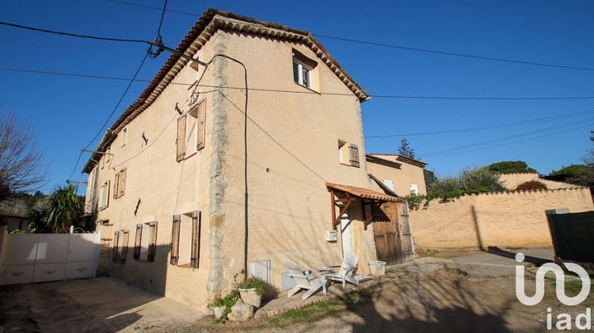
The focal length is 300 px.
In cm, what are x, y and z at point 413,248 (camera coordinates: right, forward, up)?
(516, 1312, -362)

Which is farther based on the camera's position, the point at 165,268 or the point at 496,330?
the point at 165,268

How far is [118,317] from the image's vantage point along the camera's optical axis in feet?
20.5

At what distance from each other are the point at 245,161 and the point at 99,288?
744 centimetres

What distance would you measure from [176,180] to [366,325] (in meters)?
6.18

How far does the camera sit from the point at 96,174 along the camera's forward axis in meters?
18.4

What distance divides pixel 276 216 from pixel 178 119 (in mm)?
4398

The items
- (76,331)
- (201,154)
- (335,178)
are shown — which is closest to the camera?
(76,331)

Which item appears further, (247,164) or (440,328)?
(247,164)

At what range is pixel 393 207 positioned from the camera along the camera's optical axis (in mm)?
12414

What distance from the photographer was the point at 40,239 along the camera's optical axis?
12.2 metres

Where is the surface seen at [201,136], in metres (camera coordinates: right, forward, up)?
(-2.39, 7.43, 0.74)

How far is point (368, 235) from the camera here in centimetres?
1013

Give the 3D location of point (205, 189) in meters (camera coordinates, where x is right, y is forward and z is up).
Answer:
(-2.11, 6.84, -0.52)

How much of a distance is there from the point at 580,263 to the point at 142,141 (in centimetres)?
1437

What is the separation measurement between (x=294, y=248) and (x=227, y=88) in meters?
4.37

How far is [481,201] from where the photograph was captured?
14.8 meters

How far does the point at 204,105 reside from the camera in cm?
762

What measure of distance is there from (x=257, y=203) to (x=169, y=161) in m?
3.76

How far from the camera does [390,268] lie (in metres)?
10.6

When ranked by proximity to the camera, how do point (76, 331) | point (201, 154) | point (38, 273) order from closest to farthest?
point (76, 331) < point (201, 154) < point (38, 273)

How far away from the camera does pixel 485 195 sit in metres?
14.8
